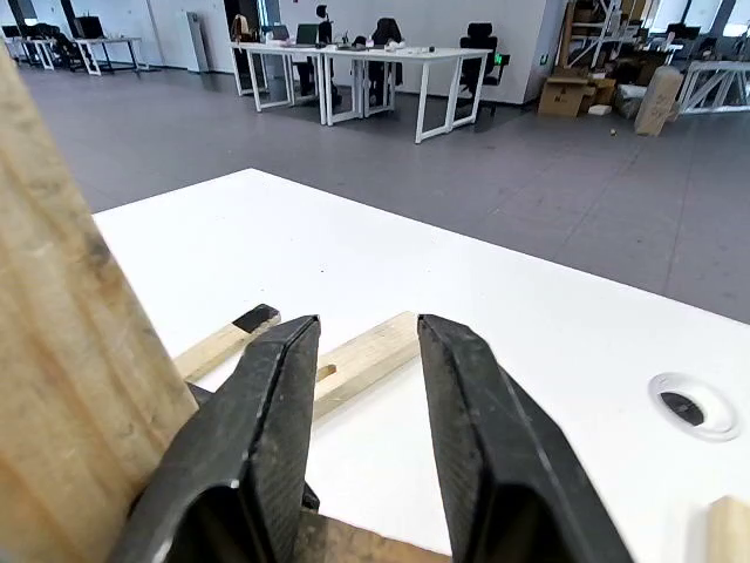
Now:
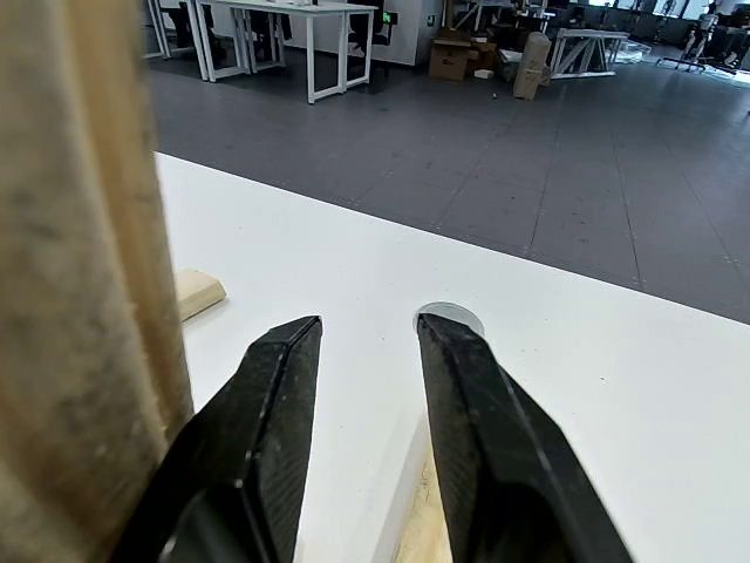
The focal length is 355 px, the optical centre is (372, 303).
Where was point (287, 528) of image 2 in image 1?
on the gripper
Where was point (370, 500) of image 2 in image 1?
out of view
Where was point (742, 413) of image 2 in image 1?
out of view
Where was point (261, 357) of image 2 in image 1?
on the gripper
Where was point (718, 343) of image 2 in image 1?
out of view
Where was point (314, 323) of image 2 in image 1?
on the gripper
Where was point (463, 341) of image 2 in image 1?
on the gripper
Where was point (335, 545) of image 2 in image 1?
out of view
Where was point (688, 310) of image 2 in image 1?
out of view
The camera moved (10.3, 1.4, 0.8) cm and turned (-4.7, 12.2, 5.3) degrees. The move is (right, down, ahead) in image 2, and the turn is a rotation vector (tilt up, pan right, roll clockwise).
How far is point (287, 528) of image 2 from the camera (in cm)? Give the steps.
Match in image 1: it moves with the camera, so can't triangulate
Depth by eye ~ 6.5 cm
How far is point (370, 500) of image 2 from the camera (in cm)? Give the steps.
Match in image 1: out of view, so can't triangulate
Depth by eye ~ 19.0 cm
